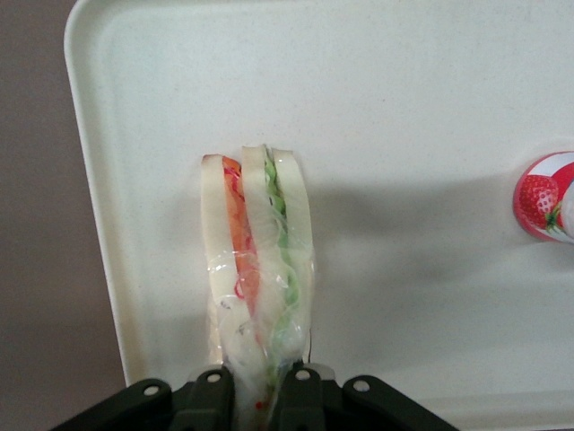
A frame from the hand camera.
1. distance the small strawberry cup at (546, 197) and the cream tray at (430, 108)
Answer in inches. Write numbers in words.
three inches
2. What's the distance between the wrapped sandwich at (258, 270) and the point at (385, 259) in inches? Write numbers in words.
four inches
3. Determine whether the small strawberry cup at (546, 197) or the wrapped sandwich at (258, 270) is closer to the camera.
the wrapped sandwich
